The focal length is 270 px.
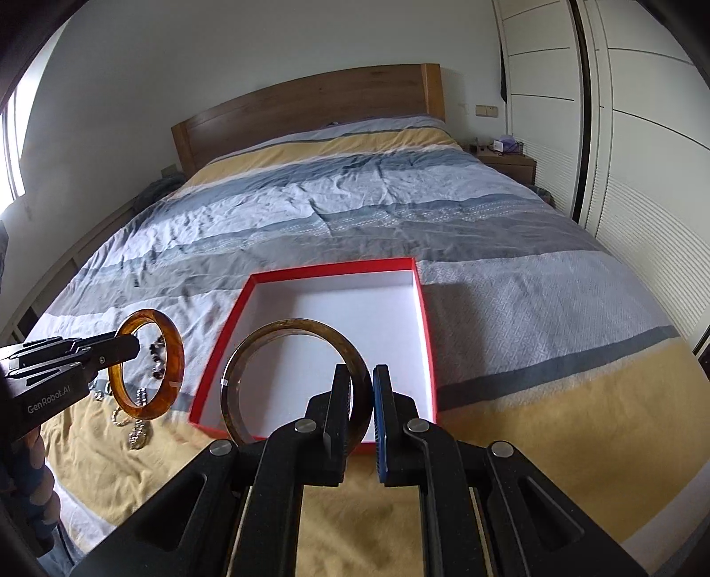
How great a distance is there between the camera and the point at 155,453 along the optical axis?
191 millimetres

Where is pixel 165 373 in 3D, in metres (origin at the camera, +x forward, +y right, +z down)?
(0.130, -0.118, 0.043)

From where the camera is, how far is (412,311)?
0.969 ft

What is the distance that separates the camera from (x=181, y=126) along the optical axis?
1327mm

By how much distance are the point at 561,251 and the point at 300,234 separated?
0.462 m

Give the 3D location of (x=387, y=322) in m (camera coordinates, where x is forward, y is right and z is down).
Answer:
(0.290, 0.027, 0.022)

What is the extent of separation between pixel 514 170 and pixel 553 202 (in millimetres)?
301

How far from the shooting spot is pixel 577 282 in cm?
28.9

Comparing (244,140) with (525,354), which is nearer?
(525,354)

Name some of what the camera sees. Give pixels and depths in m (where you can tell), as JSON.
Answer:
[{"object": "darker brown bangle", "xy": [284, 328]}, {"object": "wooden headboard", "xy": [310, 111], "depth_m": 1.380}]

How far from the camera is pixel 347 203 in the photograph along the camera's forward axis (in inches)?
23.46

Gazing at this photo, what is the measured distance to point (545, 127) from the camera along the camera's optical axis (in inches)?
41.02

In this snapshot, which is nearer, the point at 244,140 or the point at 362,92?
the point at 362,92

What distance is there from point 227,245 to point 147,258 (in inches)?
11.96

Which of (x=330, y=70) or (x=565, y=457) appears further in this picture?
(x=330, y=70)

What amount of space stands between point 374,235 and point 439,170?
0.485m

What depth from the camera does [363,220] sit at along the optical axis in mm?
509

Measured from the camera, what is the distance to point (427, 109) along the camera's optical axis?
1.362 meters
